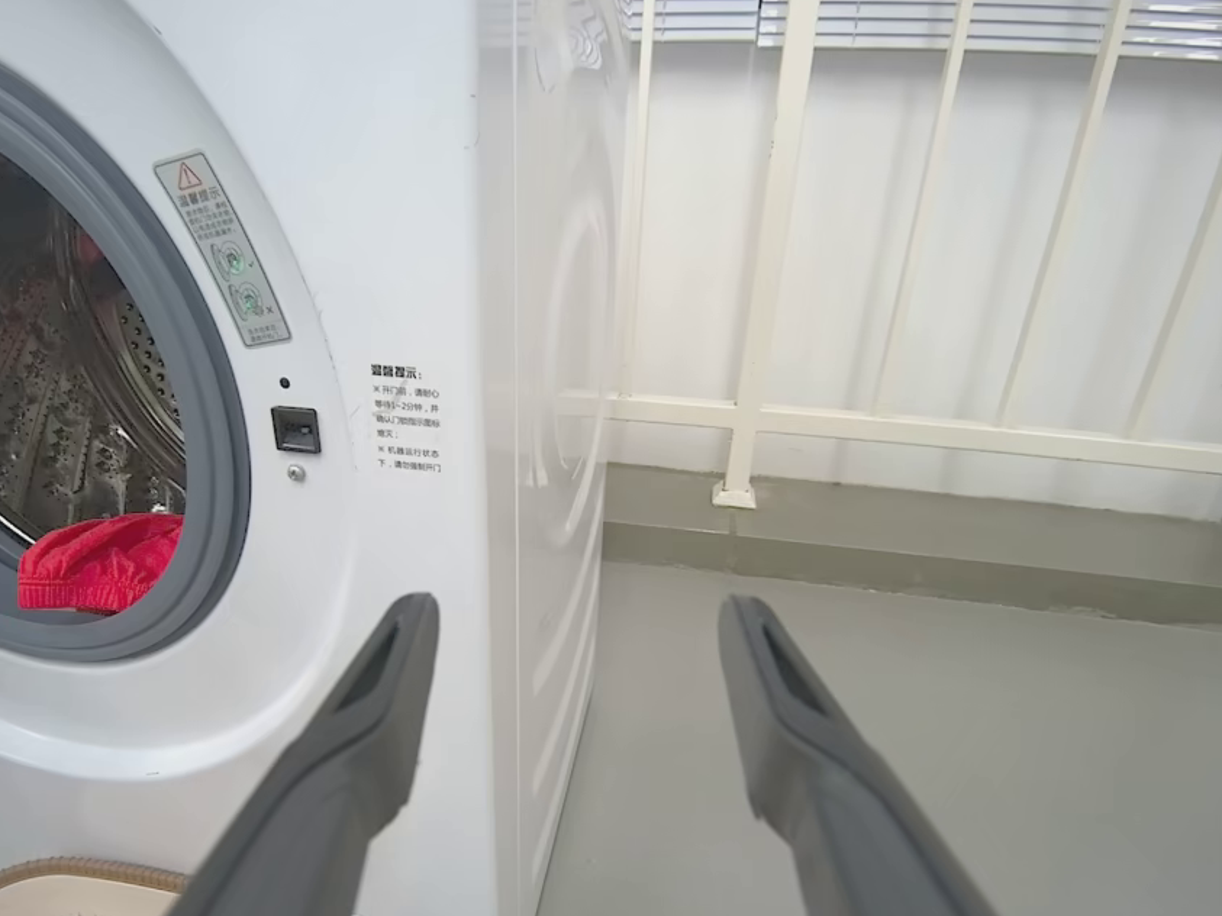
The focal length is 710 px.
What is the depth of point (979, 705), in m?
0.927
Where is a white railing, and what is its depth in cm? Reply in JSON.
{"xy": [753, 418], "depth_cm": 126.5}
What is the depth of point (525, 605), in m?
0.432
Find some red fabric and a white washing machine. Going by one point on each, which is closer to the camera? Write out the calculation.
Red fabric: at (96, 563), depth: about 43.3 cm
White washing machine: at (134, 244), depth: about 31.9 cm
Comparison: 31.9 < 43.3
Answer: white washing machine
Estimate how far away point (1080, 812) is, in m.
0.759
